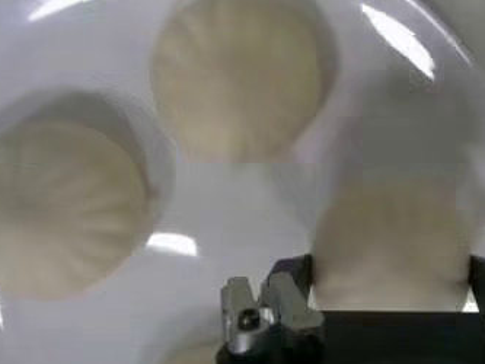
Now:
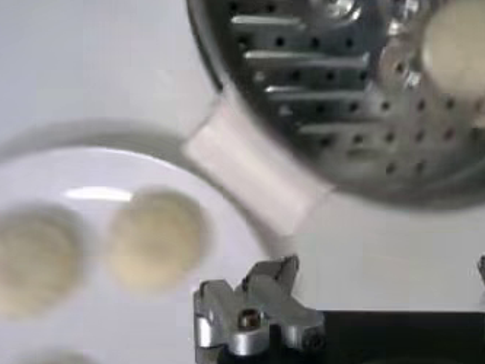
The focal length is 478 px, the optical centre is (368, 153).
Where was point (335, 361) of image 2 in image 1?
on the gripper
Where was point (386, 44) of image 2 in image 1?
out of view
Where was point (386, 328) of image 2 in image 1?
on the gripper
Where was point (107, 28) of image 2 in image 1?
out of view
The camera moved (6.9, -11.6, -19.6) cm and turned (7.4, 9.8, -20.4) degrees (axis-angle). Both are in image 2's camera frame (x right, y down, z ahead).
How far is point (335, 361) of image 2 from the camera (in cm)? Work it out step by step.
Match in image 1: it moves with the camera, so can't triangulate
Depth ≈ 14.2 cm
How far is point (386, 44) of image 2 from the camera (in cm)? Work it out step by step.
Match in image 1: out of view, so can't triangulate
Depth ≈ 34.1 cm
